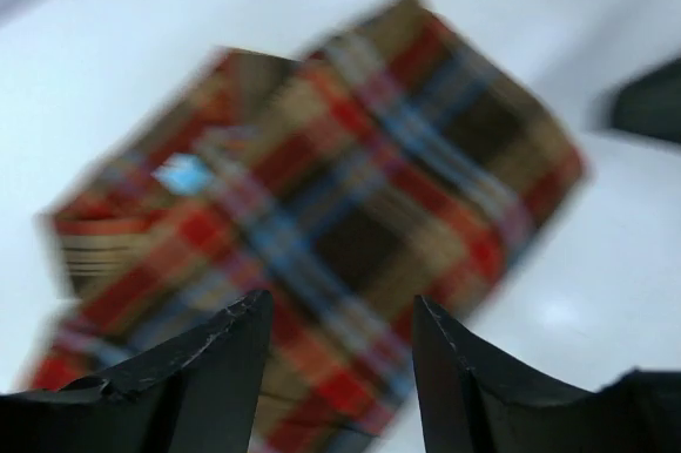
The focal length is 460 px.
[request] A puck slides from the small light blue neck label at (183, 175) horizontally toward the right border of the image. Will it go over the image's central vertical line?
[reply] yes
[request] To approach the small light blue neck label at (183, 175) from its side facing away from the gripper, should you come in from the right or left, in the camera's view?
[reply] left
